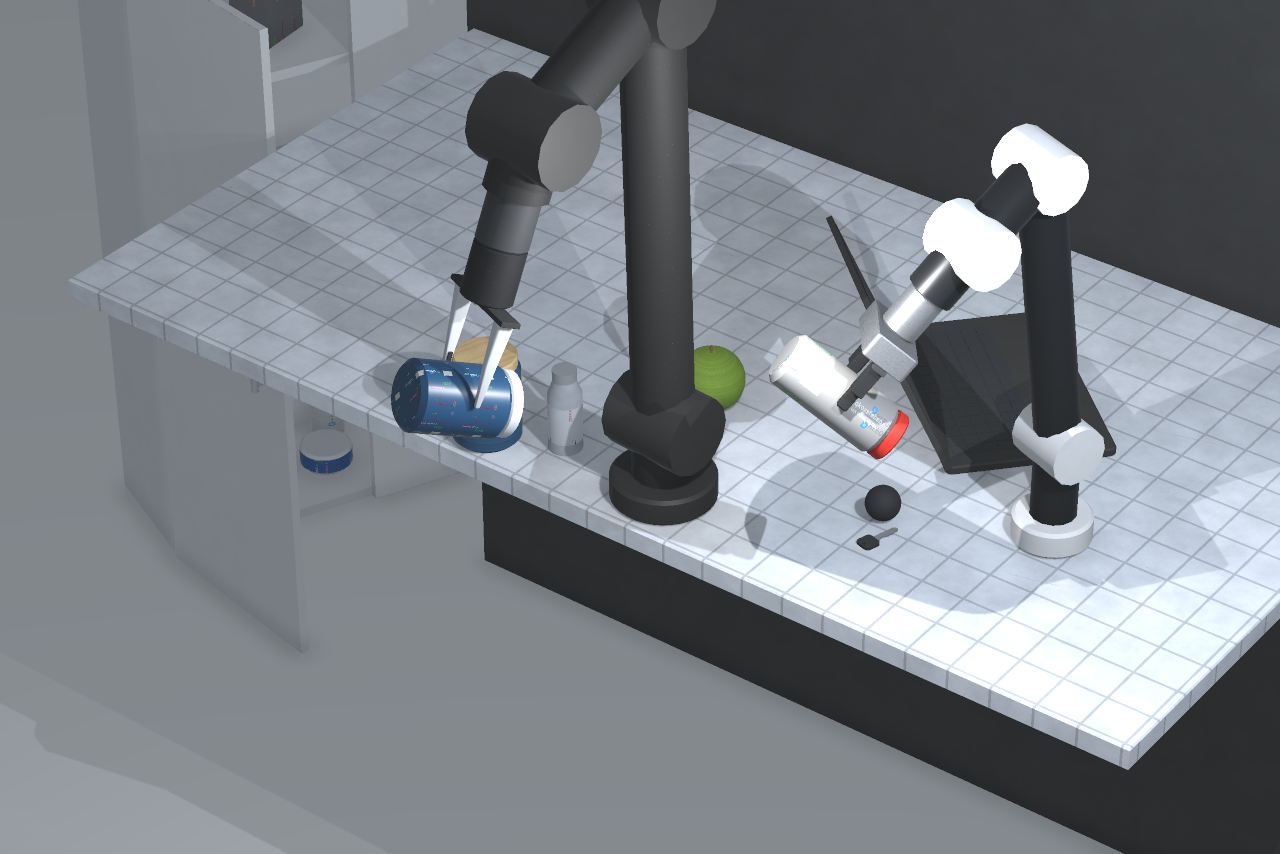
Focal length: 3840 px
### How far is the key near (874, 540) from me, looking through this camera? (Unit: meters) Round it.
about 4.4 m

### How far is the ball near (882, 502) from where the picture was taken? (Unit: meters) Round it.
about 4.5 m

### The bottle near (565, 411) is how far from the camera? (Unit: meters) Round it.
about 4.6 m

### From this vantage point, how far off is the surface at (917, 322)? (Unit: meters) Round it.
about 4.1 m

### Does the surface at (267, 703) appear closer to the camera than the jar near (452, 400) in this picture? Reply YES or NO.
NO

